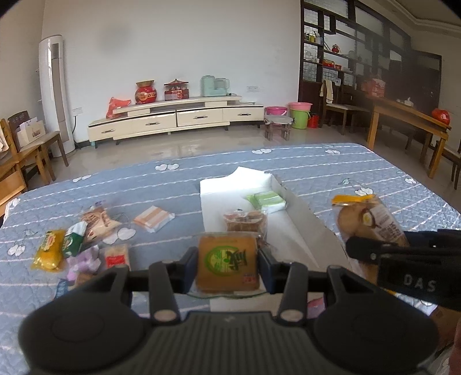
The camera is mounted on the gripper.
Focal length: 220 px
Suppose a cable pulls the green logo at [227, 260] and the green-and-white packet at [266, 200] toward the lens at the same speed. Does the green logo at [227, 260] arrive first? yes
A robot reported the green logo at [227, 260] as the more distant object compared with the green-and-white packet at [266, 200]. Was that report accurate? no
